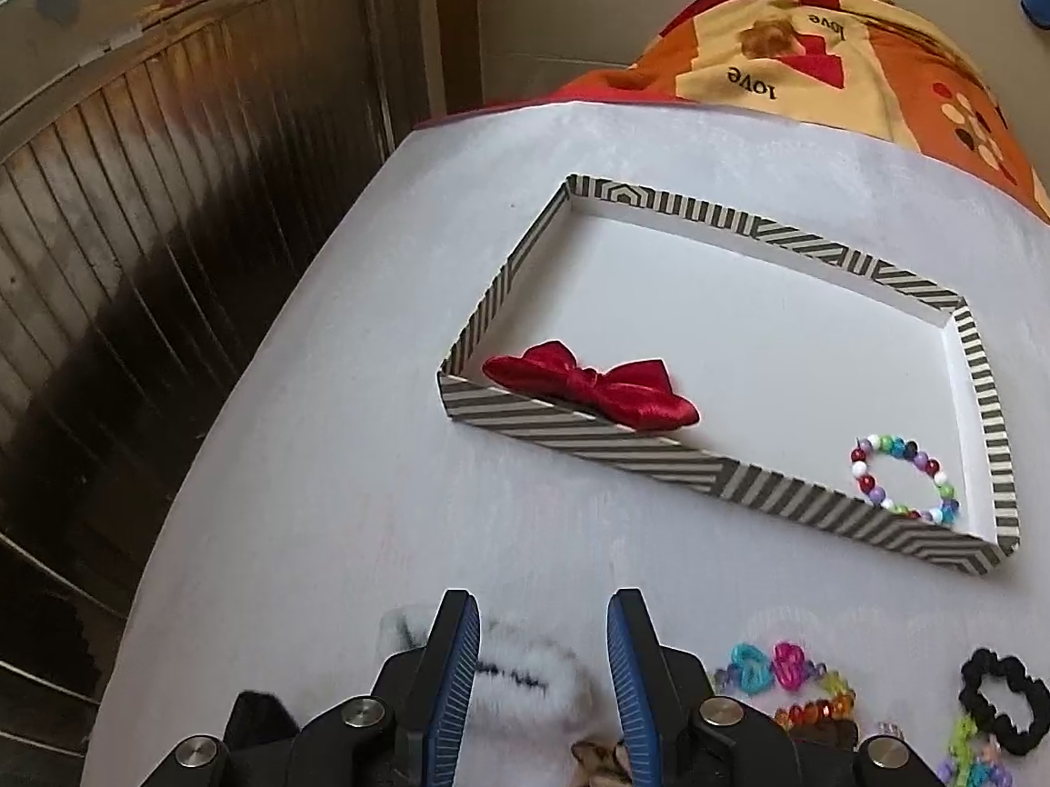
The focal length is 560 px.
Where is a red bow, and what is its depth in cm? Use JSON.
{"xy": [637, 396], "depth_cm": 27.0}
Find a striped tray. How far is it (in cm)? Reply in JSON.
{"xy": [522, 416], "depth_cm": 27.6}
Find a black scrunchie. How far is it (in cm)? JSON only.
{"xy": [986, 662], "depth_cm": 21.0}
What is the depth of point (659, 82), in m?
0.442
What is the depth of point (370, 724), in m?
0.073
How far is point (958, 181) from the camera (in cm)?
39.2
